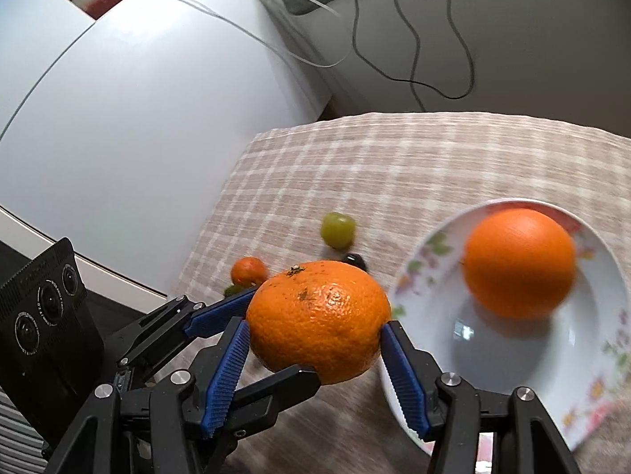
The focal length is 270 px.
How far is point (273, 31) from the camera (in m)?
0.46
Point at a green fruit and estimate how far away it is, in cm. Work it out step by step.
Pixel: (337, 227)
Endpoints: (333, 247), (342, 214)
Size in the image = √((342 − 333)² + (247 − 214)²) = 34 px
Actual size ≈ 3.2 cm
Depth = focal length × actual size ÷ size in the image = 270 × 3.2 ÷ 34 = 25.4 cm
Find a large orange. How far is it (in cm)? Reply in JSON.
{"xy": [321, 314], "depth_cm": 10.6}
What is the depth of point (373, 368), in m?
0.19
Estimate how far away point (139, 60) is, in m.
0.29
